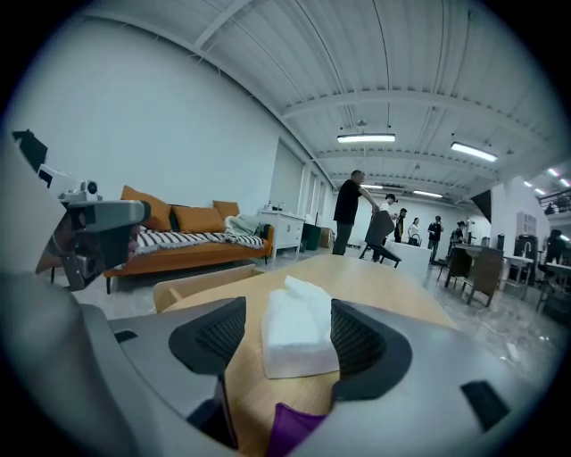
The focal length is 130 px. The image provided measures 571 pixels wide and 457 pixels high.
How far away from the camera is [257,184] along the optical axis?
228.8cm

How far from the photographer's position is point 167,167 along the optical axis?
1106 mm

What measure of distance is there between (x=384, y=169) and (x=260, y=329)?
5.278 metres

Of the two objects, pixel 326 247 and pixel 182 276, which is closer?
pixel 182 276

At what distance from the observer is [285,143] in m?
2.854

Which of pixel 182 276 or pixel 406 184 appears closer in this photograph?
pixel 182 276

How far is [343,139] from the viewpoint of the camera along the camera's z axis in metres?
2.372

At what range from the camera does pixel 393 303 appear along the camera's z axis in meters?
0.251

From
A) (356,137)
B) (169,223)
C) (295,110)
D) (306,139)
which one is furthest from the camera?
(306,139)

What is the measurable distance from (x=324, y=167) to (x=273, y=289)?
5125 mm

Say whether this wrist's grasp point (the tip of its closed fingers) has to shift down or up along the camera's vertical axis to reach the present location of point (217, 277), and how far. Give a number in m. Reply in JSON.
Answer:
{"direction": "down", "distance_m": 0.105}

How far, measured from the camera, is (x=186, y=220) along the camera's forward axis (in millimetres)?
1157

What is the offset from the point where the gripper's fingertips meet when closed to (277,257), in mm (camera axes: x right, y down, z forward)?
(-145, 382, 2238)

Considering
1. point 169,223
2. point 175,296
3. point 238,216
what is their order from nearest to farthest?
point 175,296 < point 169,223 < point 238,216

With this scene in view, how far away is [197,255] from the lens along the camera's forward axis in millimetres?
965

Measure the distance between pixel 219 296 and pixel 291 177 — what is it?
11.850 feet

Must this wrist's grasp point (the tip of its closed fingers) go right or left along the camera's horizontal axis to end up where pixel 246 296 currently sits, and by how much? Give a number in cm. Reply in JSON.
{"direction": "left", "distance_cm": 6.9}

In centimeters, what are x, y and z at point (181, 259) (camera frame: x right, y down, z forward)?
(-78.6, 20.0, 86.1)

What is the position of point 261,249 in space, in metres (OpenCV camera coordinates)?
(-0.292, 0.205, 1.631)

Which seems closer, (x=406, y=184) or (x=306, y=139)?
(x=306, y=139)

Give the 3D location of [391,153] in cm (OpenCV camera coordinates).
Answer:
(274.1, -207.5, 266.4)

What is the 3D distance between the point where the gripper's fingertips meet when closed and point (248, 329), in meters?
0.105

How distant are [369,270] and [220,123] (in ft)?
7.672

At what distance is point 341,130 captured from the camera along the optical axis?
8.255 ft

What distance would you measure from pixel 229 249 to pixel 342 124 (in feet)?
10.536

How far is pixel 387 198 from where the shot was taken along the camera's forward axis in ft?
8.719

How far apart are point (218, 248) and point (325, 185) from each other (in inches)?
190.91
